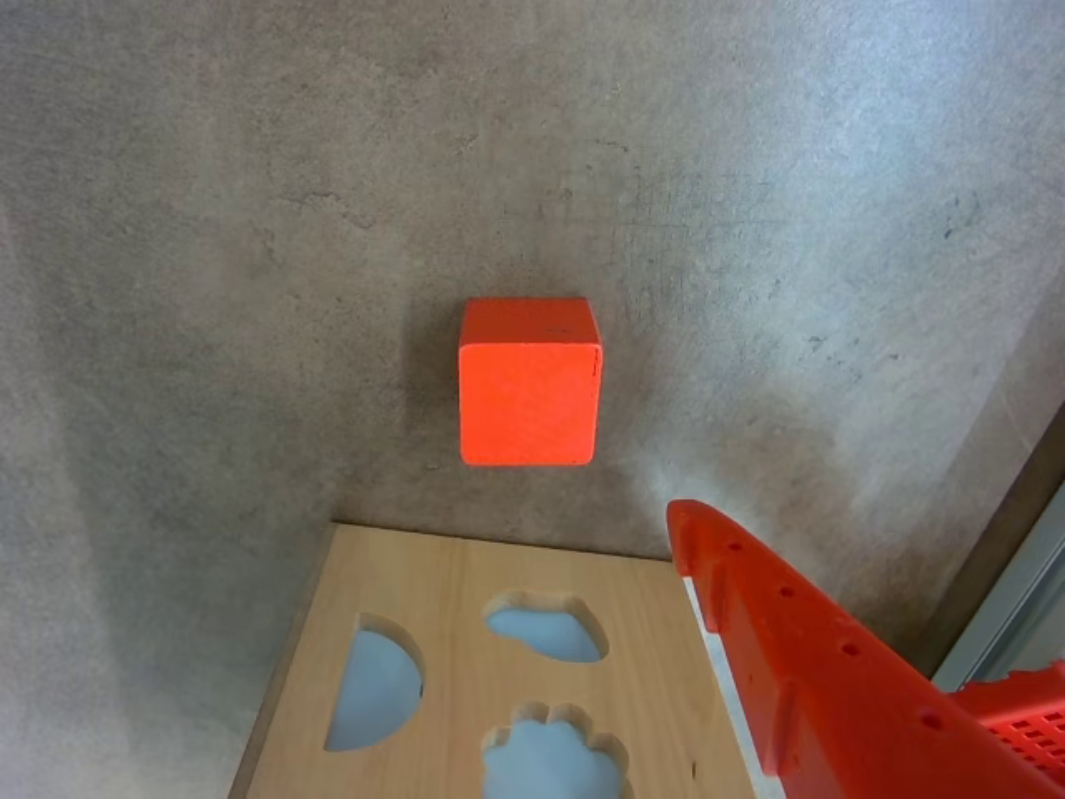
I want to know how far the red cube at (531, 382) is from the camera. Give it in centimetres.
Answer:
25.4 cm.
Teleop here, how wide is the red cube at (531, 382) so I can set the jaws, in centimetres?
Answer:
2.7 cm.
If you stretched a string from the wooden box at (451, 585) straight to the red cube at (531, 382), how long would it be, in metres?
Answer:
0.079 m.
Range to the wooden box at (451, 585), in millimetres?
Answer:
316 mm.
